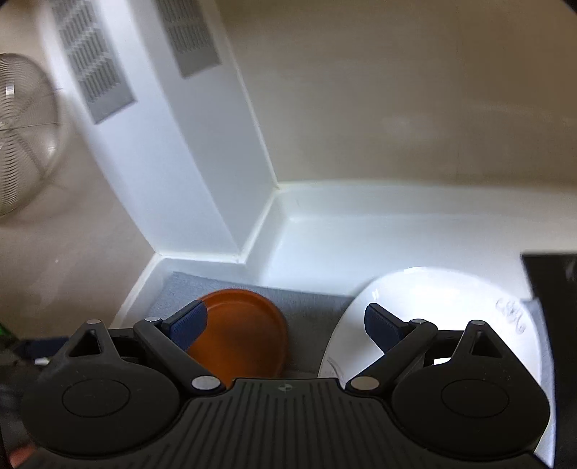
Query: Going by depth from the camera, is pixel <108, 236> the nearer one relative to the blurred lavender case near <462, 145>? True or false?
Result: This photo doesn't show any blurred lavender case.
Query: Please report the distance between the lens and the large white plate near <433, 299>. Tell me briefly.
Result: I'd estimate 24.3 cm.
